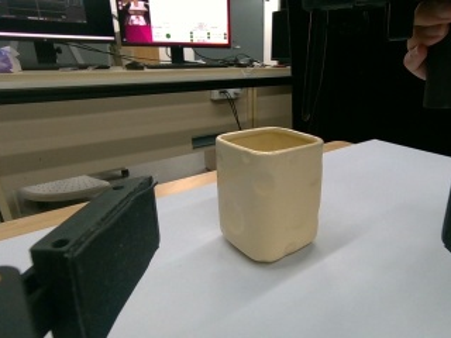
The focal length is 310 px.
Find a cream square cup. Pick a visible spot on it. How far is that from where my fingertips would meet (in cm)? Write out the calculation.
Where the fingertips would meet: pixel (292, 189), depth ≈ 11.4 cm
Cream square cup: pixel (269, 157), depth ≈ 24.1 cm
Forward = object depth − fingertip depth = 24.1 − 11.4 = 12.7 cm
Right of the fingertips ≈ -0.7 cm
Down from the fingertips ≈ -1.7 cm
Distance = √(forward² + right² + down²) = √(12.7² + (-0.7)² + (-1.7)²) = 12.8 cm
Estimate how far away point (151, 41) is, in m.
1.619
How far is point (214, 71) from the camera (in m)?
1.394
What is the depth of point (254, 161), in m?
0.245
